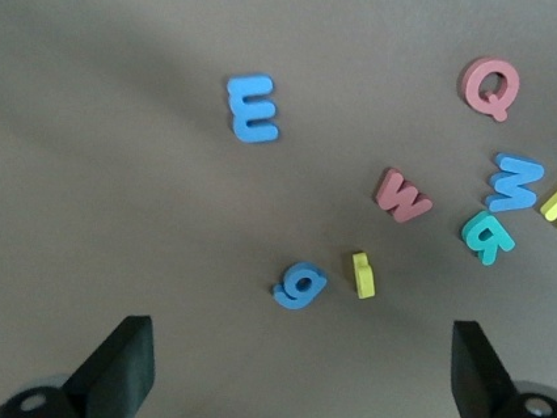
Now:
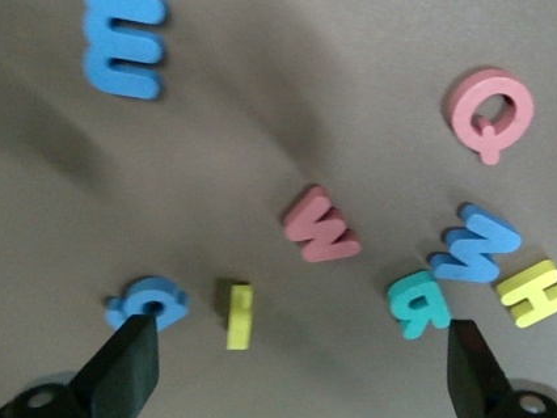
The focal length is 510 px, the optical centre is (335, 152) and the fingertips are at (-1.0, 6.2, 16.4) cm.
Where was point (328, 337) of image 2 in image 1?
[428, 277]
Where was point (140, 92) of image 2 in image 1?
[268, 136]
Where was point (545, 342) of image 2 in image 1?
out of view
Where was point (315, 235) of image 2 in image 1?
[398, 202]
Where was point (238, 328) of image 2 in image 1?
[365, 279]
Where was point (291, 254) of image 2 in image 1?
[386, 220]
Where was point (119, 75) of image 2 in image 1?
[254, 129]
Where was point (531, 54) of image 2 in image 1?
[505, 40]
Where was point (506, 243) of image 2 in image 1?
[533, 173]
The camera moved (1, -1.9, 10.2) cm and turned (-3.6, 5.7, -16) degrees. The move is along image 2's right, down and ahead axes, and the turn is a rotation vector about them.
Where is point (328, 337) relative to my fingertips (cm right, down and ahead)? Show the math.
Match in image 1: (428, 277)
Lens distortion: small
Without the rotation = (428, 277) rotated by (3.6, -5.7, 16) degrees = (343, 256)
Shift in y = 256 - 337 = -81 px
Pixels from centre = 256 - 152 = 104 px
Depth = (focal length · move down - pixels from centre · move ahead) / shift = (510 · (-1.9) - 104 · 10.2) / (-81) = (-969 - 1060.8) / (-81) = -2029.8 / (-81) = 25.1 cm
Right of the camera = (x - centre x) · depth / focal length = (328 - 335) · 25.1 / 510 = -0.3 cm
Down from the camera = (y - centre y) · depth / focal length = (337 - 152) · 25.1 / 510 = 9.1 cm
From the fingertips = (right, down, depth) - fingertips = (-0.3, 9.1, 25.1) - (-1.0, 6.2, 16.4) = (0.7, 2.9, 8.7) cm
Between the fingers? no
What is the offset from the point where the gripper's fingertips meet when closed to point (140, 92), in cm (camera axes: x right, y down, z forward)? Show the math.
Match in image 1: (268, 136)
Lens distortion: small
Without the rotation = (268, 136) rotated by (3.6, -5.7, 16) degrees = (227, 78)
Shift in x = 227 - 140 = 87 px
Pixels from centre = 227 - 335 = -108 px
Depth = (focal length · move right - pixels from centre · move ahead) / shift = (510 · 1 - (-108) · 10.2) / 87 = (510 - (-1101.6)) / 87 = 1611.6 / 87 = 18.5 cm
Right of the camera = (x - centre x) · depth / focal length = (140 - 335) · 18.5 / 510 = -7.1 cm
Down from the camera = (y - centre y) · depth / focal length = (92 - 152) · 18.5 / 510 = -2.2 cm
From the fingertips = (right, down, depth) - fingertips = (-7.1, -2.2, 18.5) - (-1.0, 6.2, 16.4) = (-6.1, -8.4, 2.1) cm
Between the fingers? no
